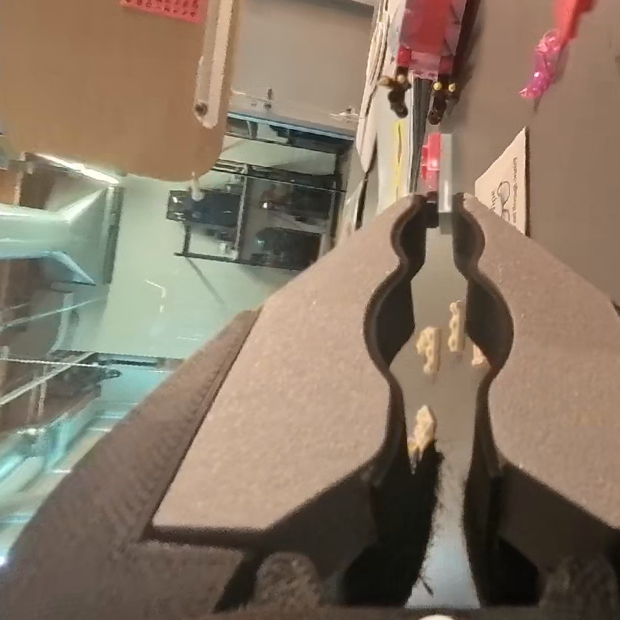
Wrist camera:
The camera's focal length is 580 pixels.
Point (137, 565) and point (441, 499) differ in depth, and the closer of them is point (137, 565).
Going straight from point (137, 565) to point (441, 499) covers 0.208 metres.
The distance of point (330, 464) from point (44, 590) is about 0.030 metres.
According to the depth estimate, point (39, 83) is 0.627 metres from the camera.
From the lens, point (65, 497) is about 0.078 metres away.
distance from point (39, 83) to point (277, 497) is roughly 0.656 metres
